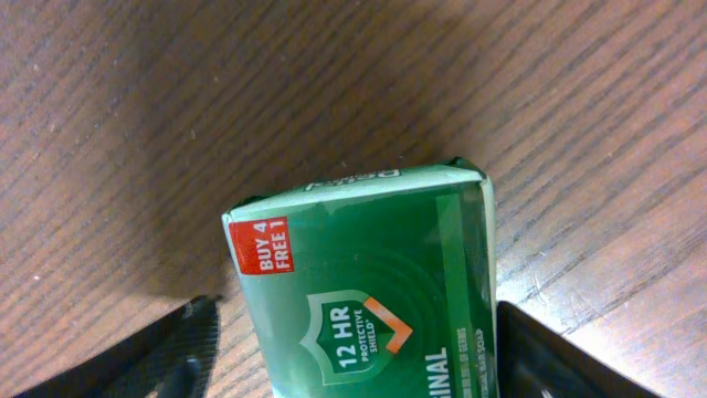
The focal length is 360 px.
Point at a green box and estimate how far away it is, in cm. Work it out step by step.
Pixel: (361, 249)
Opposite edges: (242, 287), (494, 276)
Size in pixels = √((494 - 242)² + (287 - 276)²) = 252 px
Physical size ≈ 5.1 cm
Distance = focal length × physical size / size in pixels = 360 × 5.1 / 252 = 7.3 cm
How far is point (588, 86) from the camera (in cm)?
8.7
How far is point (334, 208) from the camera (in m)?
0.068
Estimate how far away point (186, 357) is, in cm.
7.7
